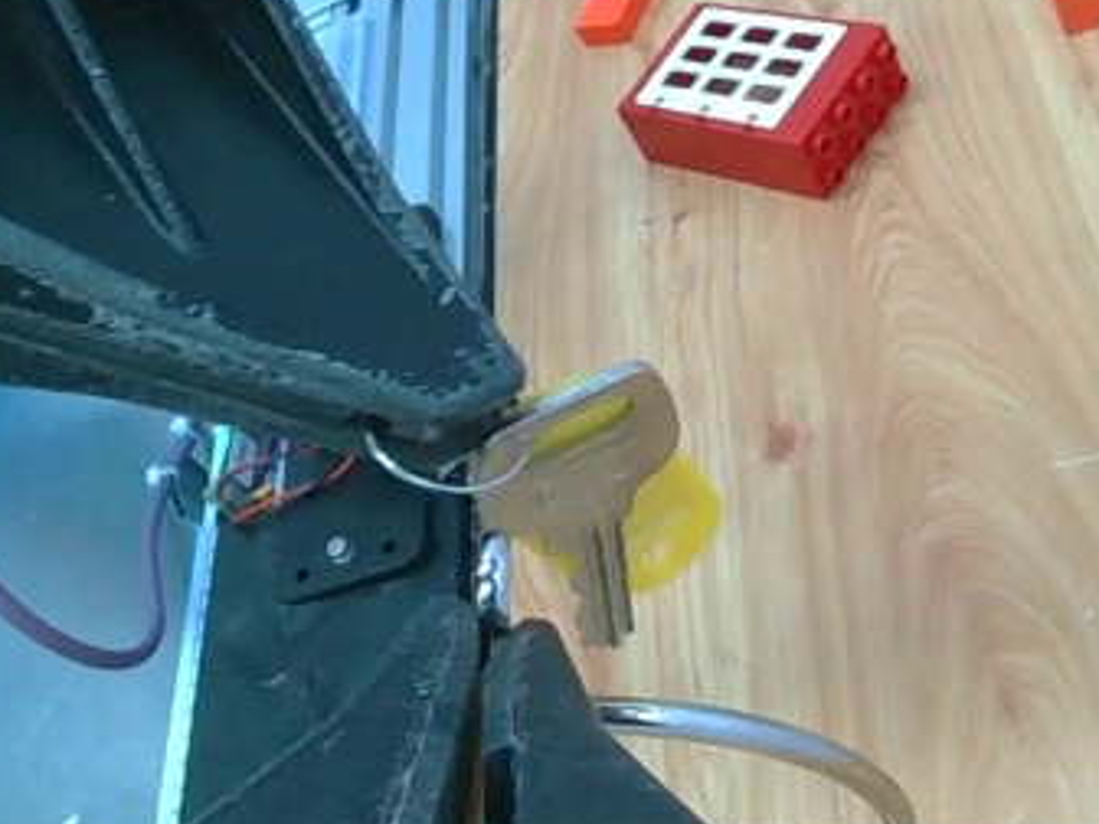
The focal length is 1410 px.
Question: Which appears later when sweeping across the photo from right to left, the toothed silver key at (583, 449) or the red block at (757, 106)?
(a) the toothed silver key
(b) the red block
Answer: a

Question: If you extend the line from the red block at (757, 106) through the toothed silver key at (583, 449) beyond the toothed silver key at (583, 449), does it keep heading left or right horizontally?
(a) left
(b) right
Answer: a

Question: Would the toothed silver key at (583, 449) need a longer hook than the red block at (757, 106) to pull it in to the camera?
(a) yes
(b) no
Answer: b

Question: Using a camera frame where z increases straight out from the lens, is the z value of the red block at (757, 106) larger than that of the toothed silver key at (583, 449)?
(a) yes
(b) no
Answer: a

